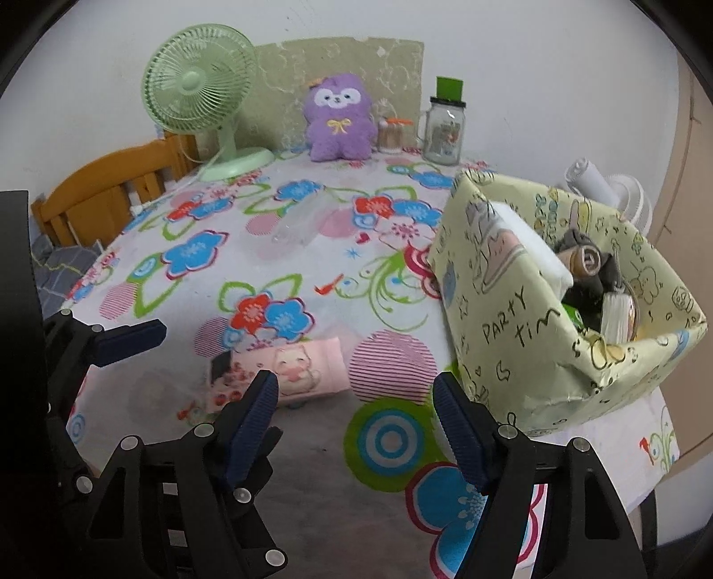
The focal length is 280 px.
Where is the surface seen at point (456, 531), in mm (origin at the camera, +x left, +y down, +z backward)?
(-53, 118, -99)

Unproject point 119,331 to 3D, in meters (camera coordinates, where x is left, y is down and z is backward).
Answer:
(0.132, 0.015, -0.112)

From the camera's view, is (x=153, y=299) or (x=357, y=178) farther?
(x=357, y=178)

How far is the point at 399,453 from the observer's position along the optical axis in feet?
0.44

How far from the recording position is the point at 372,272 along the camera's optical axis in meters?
0.24

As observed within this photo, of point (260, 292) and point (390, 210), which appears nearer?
point (260, 292)

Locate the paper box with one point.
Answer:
[571,312]

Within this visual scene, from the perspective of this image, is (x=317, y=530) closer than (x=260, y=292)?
Yes

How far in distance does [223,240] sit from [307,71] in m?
0.47

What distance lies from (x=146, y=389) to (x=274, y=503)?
0.13 m

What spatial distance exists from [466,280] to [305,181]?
1.124ft

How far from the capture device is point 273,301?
21.6 cm

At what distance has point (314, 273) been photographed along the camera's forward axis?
239 millimetres

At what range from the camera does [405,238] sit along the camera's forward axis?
278 mm

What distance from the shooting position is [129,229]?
335 mm

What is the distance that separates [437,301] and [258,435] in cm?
17.1

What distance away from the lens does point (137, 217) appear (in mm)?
365

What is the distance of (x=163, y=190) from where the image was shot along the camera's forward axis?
60.1 cm
